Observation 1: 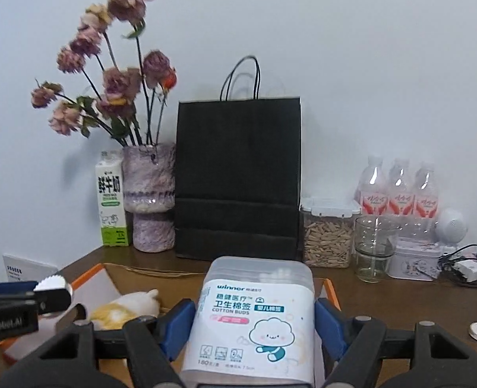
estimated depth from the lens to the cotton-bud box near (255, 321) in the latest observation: 11.0 cm
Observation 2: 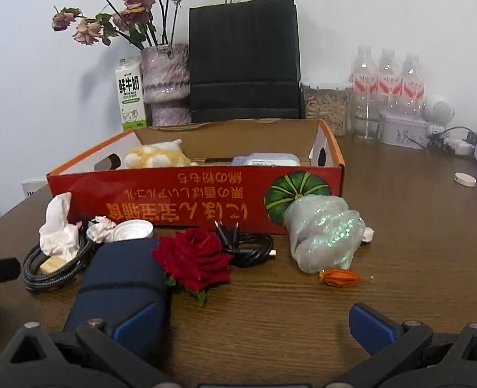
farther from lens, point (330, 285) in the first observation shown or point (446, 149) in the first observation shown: point (446, 149) in the first observation shown
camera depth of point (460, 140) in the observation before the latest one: 52.8 cm
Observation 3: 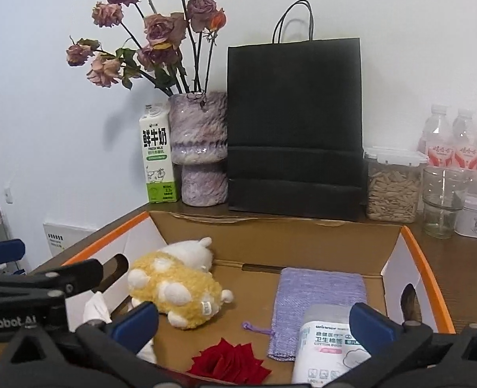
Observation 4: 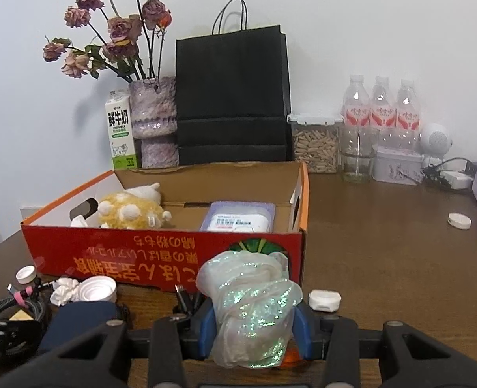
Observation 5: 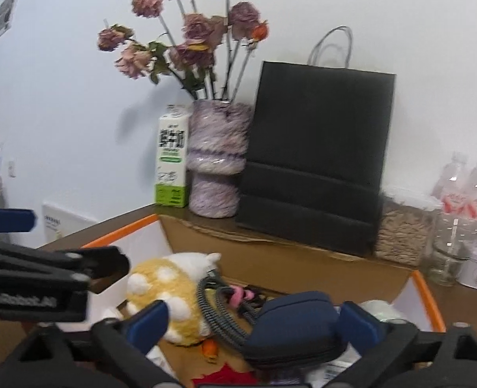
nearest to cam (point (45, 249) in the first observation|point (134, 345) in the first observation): point (134, 345) in the first observation
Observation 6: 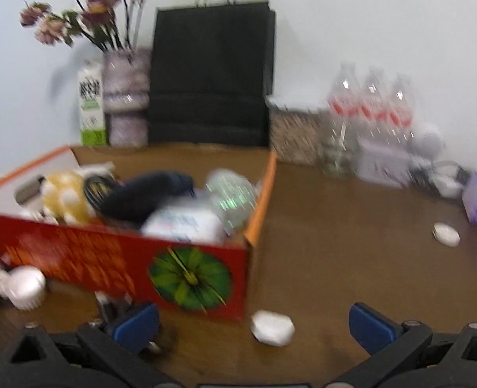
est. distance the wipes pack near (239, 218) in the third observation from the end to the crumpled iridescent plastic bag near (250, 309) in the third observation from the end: 19.0 cm
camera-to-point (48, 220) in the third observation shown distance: 110.4 cm
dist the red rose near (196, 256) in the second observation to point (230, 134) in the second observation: 30.5 cm
